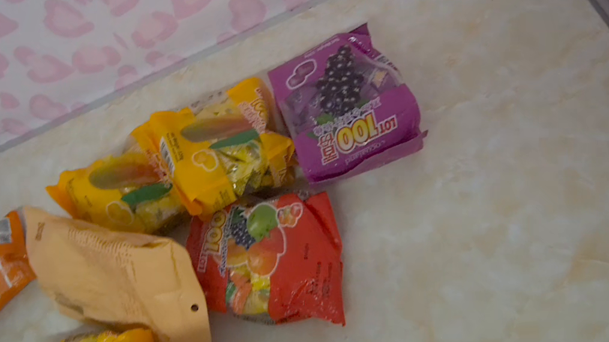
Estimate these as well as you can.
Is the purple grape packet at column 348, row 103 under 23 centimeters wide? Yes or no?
Yes.
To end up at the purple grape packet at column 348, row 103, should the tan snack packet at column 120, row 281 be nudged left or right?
Right.
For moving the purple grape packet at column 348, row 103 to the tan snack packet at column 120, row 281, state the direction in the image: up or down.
Down.
